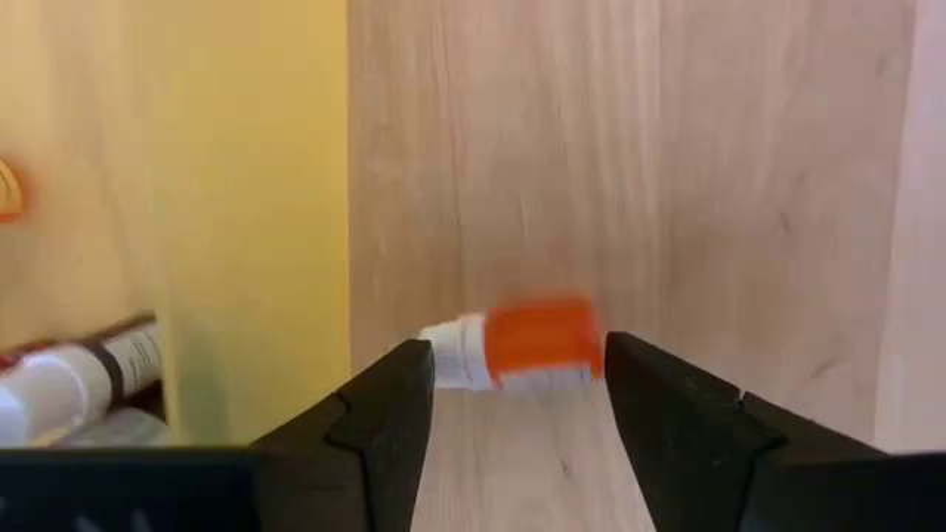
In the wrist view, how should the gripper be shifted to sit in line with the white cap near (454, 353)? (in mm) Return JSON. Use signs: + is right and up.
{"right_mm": -15, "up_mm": 0}
